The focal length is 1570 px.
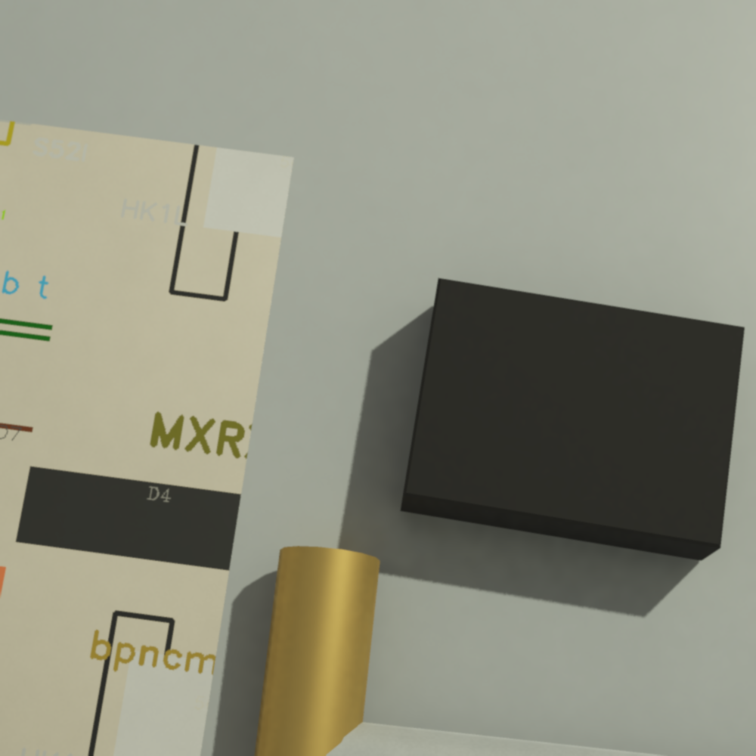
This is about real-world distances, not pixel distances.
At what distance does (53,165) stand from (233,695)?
16.3 centimetres

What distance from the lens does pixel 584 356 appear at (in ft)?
1.388

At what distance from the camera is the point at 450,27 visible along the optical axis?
47.5cm

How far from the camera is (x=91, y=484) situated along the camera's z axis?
438 mm

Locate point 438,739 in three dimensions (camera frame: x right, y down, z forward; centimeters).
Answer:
(1.5, 9.3, 40.2)

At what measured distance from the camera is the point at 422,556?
0.434m

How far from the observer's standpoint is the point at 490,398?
42.0 centimetres

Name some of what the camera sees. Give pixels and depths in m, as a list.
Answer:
- box (575,420): 0.419 m

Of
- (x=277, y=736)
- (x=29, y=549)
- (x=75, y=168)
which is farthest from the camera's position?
(x=75, y=168)

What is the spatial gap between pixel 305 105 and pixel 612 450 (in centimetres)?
14.1

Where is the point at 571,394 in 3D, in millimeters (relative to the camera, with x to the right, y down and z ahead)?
(52, 4, 420)

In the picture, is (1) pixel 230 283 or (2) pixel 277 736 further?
(1) pixel 230 283

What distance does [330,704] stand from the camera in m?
0.399

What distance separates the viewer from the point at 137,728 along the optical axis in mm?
421

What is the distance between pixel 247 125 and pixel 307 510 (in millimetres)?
117

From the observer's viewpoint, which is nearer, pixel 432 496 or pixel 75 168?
pixel 432 496

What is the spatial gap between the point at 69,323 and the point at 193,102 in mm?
76

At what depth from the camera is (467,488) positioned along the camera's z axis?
16.28 inches
